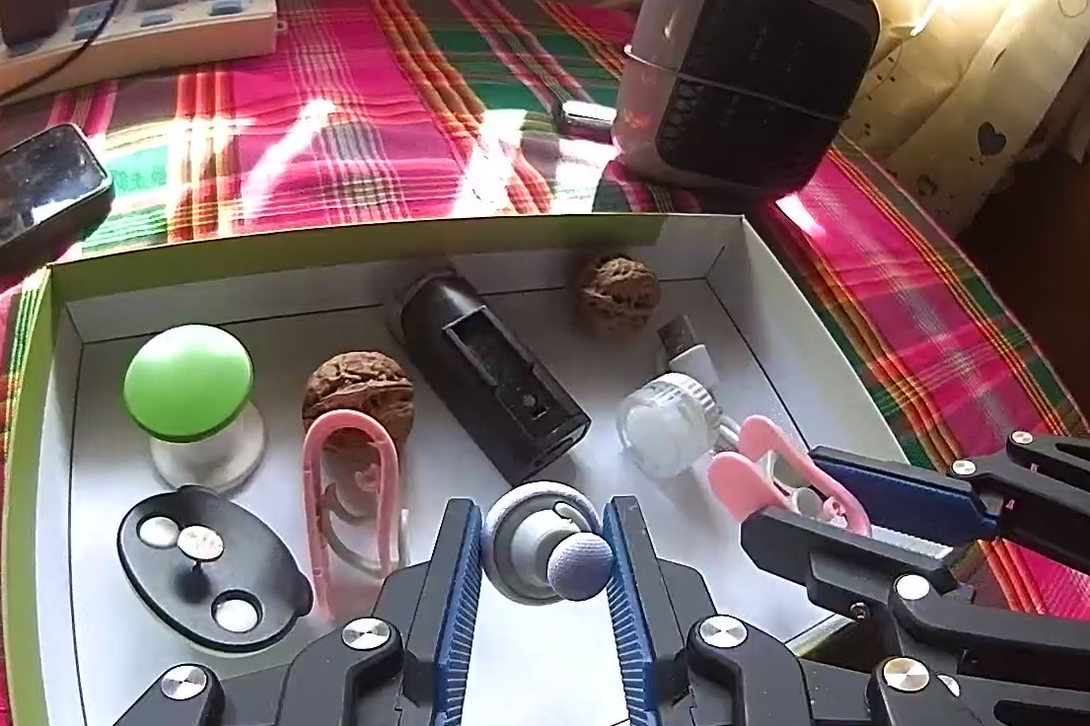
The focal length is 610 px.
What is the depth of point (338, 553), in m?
0.138
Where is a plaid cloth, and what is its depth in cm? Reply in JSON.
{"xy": [389, 108], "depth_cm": 27.6}
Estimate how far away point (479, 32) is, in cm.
36.7
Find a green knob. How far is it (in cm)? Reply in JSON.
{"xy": [191, 379], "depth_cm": 12.7}
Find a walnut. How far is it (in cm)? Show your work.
Location: (618, 290)
Opposite edges: (618, 254), (618, 335)
Size in pixels = 335 − 254 = 81 px
True size ≈ 2.7 cm
Depth = focal length × true size / size in pixels = 610 × 2.7 / 81 = 20.3 cm
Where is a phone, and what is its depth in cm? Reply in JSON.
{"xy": [37, 209], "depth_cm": 16.8}
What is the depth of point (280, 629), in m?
0.112
